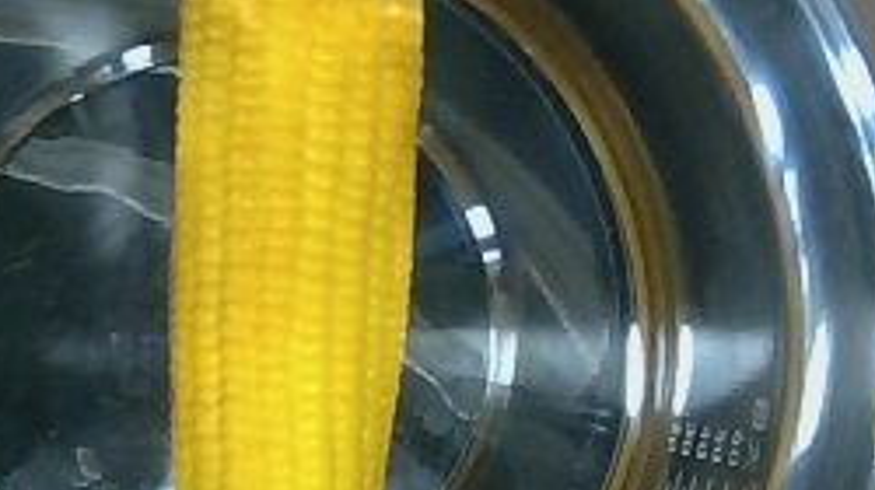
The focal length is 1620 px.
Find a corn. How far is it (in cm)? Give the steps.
Position in the image: (299, 19)
Edges: (173, 339), (401, 347)
Apparent size = √((401 - 173)² + (347 - 339)²) = 228 px
Actual size ≈ 4.4 cm
Depth = focal length · actual size / apparent size = 1620 · 4.4 / 228 = 31.3 cm
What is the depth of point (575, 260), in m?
0.348
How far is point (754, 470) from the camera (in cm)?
29.7
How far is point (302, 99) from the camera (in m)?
0.302
